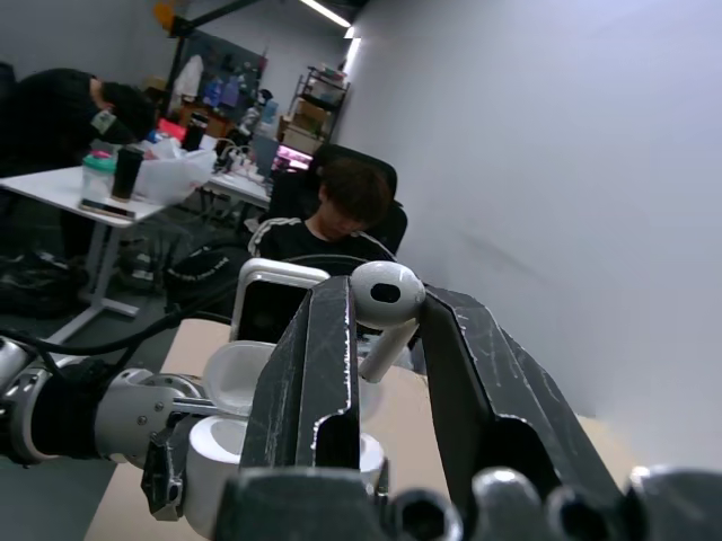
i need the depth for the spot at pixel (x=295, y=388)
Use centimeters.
6.3 cm
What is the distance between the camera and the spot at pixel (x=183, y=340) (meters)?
0.572 m
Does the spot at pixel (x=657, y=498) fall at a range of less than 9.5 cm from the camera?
Yes
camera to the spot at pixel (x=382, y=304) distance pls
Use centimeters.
10.1 cm
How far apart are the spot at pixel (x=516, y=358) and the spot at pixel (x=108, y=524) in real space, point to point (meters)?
0.348 m
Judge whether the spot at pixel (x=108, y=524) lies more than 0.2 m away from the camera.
Yes
